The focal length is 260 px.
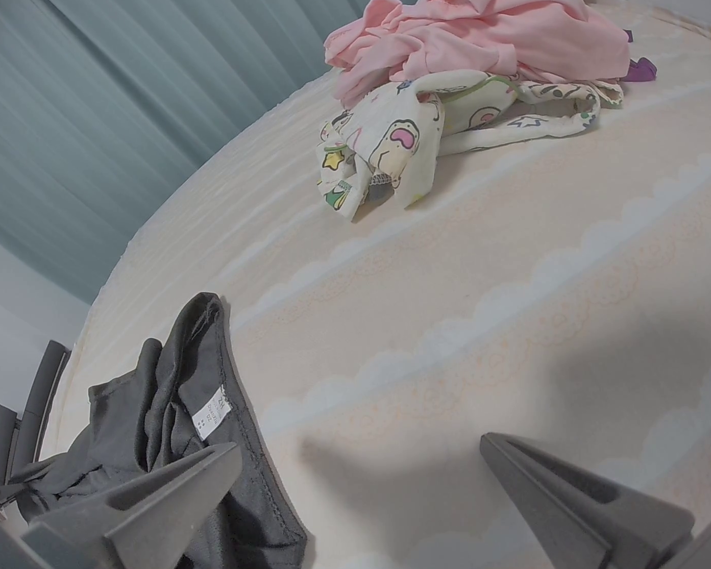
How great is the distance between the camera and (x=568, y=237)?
0.326ft

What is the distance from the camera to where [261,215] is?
10.69 inches

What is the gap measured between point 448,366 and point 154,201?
1.876 meters

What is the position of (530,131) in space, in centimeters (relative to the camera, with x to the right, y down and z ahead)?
(11.2, -10.1, 14.1)

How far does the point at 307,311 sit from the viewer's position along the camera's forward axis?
151 millimetres

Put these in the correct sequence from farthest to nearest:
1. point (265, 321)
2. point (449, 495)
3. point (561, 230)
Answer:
point (265, 321), point (561, 230), point (449, 495)

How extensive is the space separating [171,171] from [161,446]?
65.48 inches

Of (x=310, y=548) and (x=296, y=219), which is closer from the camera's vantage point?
(x=310, y=548)

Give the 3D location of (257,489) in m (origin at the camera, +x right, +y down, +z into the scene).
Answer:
(-0.046, 0.093, 0.097)

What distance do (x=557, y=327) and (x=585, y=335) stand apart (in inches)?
0.42

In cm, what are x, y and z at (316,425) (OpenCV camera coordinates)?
(-1.8, 6.2, 10.7)

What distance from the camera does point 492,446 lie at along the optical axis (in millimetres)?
67

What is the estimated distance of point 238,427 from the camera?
0.122 metres

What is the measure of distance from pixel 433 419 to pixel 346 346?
53 millimetres

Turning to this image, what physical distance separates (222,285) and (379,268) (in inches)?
6.17

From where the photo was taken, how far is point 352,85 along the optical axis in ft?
0.725

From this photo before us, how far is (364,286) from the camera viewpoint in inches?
5.55

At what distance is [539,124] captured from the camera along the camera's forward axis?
13.9 cm

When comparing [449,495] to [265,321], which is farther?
[265,321]

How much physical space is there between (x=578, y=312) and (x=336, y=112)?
0.430 meters

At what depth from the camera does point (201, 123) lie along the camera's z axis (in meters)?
1.165

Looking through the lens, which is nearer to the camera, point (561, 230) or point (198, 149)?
point (561, 230)

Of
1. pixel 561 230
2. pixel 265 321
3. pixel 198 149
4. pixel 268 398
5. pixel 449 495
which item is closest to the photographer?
pixel 449 495
